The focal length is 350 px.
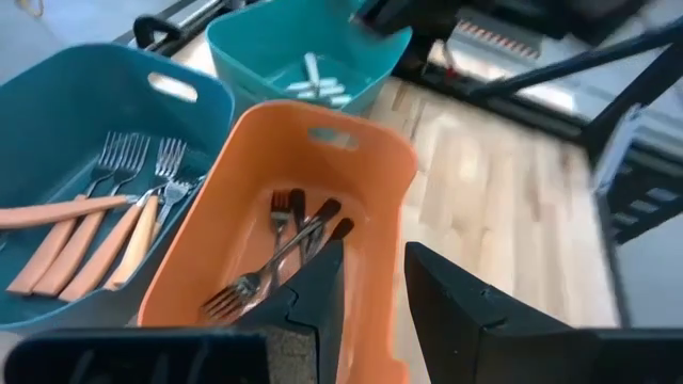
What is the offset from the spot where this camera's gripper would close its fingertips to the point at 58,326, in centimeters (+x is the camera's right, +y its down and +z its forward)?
(-19.8, 6.7, 11.5)

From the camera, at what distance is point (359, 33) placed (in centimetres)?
58.2

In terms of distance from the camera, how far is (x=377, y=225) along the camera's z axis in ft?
1.37

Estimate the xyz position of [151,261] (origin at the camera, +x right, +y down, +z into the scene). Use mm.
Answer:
(-164, 57, 292)

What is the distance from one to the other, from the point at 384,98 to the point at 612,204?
1.709ft

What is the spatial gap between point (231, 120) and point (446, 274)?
0.32 metres

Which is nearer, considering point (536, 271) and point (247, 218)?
point (247, 218)

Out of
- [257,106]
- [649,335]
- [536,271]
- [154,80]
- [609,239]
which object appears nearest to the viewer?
[649,335]

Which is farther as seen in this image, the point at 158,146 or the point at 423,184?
the point at 423,184

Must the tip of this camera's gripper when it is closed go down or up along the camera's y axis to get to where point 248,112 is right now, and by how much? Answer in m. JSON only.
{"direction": "up", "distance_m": 0.101}

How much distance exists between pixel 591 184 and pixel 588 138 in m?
0.10

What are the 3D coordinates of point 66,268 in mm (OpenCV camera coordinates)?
(-261, 69, 322)

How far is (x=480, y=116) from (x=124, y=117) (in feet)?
1.86

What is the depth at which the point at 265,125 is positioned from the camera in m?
0.37

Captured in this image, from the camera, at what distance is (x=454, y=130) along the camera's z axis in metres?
0.60

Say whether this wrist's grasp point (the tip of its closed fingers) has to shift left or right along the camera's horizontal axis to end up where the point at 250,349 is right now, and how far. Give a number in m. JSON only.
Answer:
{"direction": "left", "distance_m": 0.020}

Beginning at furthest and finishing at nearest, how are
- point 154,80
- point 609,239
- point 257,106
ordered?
1. point 609,239
2. point 154,80
3. point 257,106

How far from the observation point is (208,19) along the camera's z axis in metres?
0.61

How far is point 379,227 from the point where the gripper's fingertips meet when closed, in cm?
30.0

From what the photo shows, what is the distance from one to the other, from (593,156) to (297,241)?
0.57 m

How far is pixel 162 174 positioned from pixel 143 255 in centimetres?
10.9

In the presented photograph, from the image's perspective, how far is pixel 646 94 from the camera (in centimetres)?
54.4

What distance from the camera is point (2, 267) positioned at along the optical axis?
0.32 metres

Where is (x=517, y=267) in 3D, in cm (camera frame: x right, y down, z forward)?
(22.7, 9.5, 45.3)

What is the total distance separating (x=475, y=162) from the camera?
0.56 metres

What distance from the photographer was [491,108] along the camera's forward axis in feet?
2.11

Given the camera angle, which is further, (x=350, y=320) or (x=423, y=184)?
(x=423, y=184)
